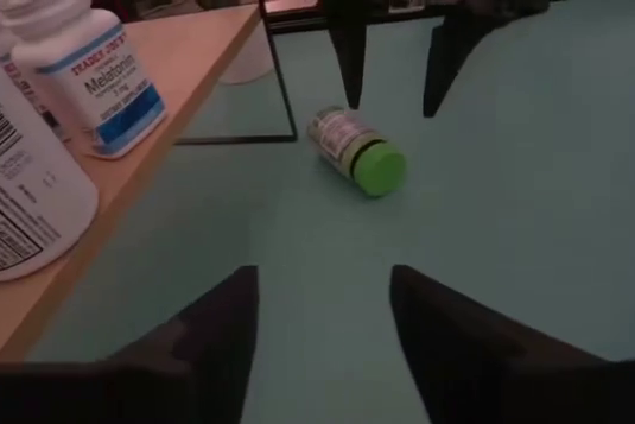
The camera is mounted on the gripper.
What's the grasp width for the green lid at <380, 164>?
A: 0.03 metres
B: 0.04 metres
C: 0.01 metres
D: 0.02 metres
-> B
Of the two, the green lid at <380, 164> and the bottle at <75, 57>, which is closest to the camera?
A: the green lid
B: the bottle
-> B
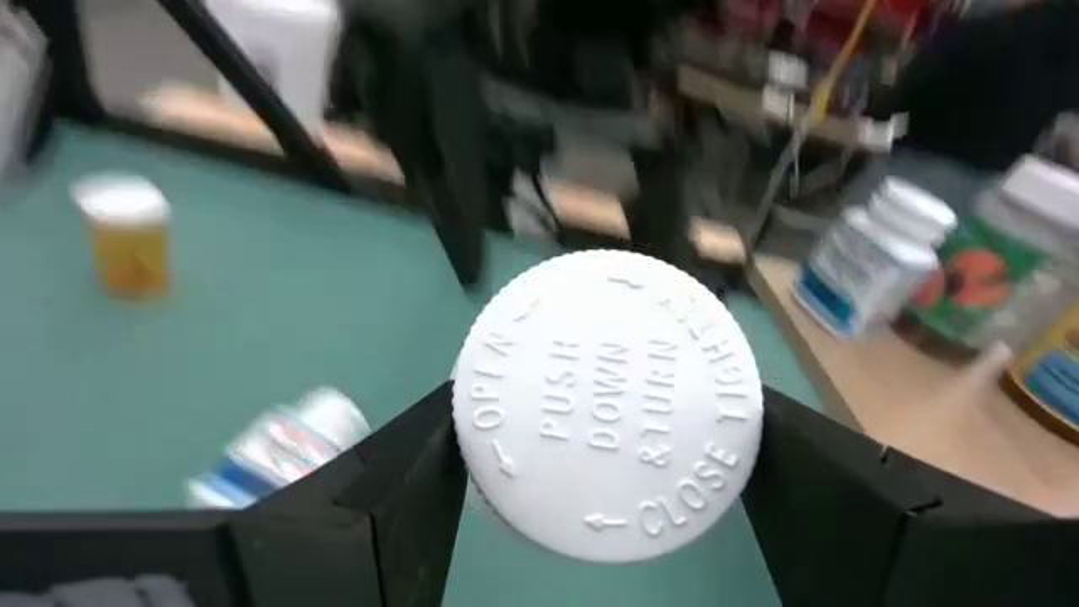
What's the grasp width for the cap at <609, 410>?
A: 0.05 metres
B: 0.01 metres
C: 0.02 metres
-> A
